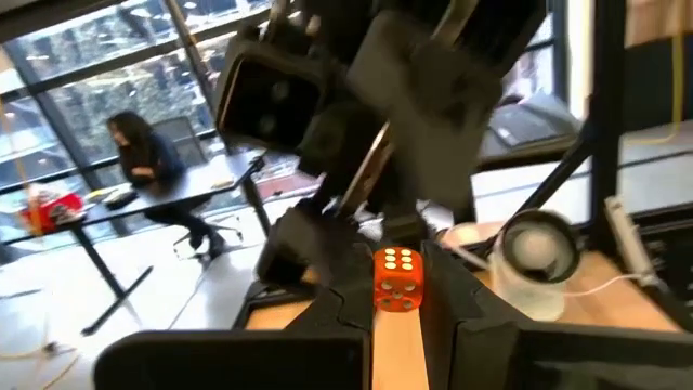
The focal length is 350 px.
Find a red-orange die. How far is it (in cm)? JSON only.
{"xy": [393, 270], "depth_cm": 9.6}
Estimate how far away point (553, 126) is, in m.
1.079
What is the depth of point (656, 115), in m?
3.084
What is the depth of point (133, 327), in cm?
248.9
